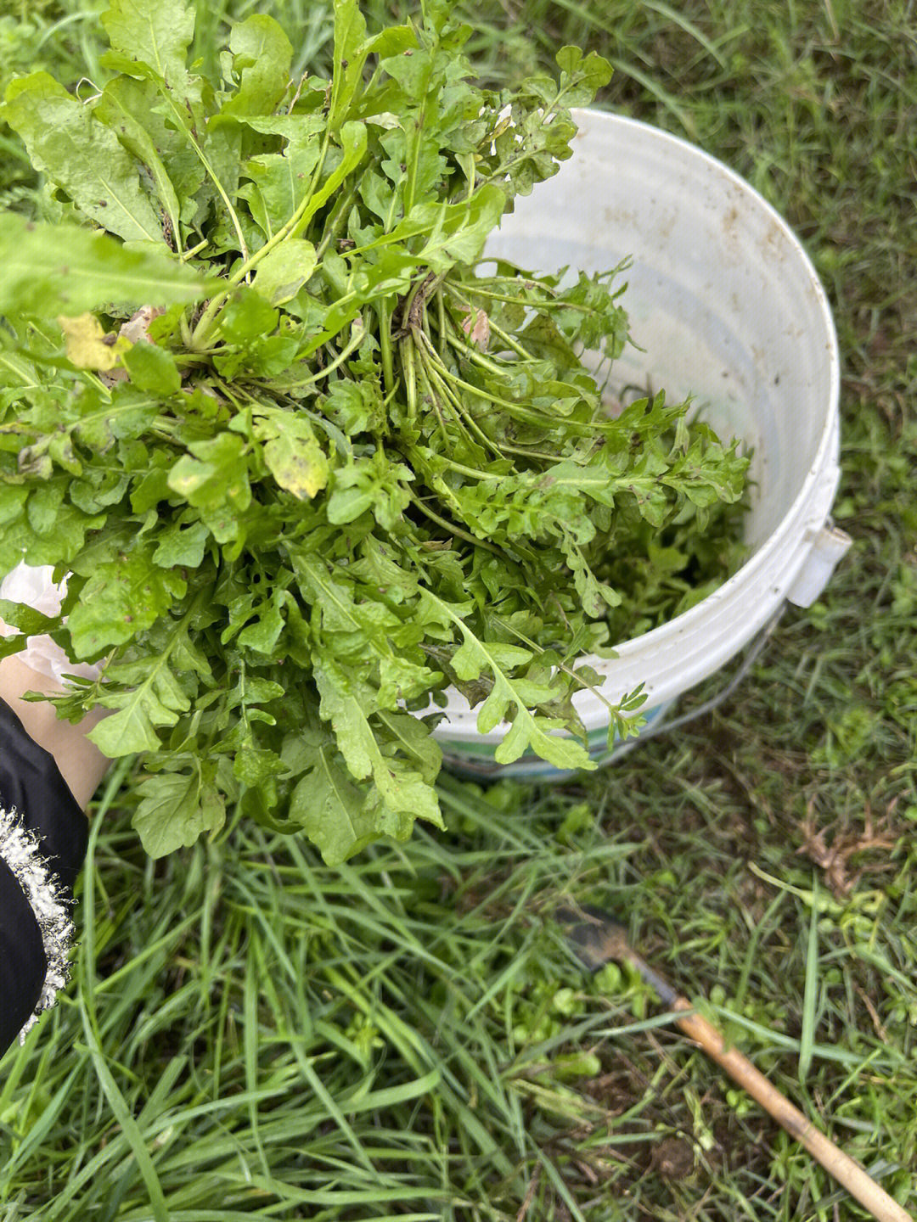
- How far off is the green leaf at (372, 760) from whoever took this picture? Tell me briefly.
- The green leaf at (372, 760) sits about 480 mm away.
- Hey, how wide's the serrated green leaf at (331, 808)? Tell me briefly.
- I'd put it at 30 mm.
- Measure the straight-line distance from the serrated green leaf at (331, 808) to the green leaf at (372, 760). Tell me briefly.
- Around 47 mm.
